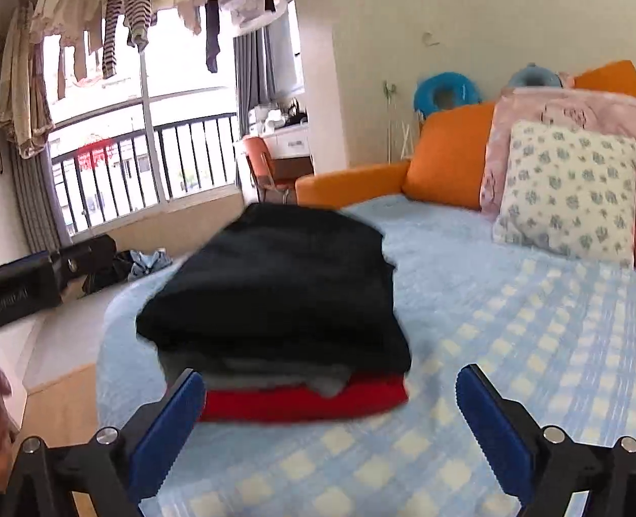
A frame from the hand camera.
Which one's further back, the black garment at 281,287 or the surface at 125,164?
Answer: The surface at 125,164.
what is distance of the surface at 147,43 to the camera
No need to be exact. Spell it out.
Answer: One hundred eight centimetres.
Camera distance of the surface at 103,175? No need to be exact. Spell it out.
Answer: Two hundred one centimetres.
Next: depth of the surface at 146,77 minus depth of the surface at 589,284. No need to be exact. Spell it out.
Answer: One hundred forty-nine centimetres.
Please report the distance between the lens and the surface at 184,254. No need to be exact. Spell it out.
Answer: Two hundred forty-three centimetres.
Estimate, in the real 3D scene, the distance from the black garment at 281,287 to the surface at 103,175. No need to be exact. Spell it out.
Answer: Two hundred fifty-four centimetres.
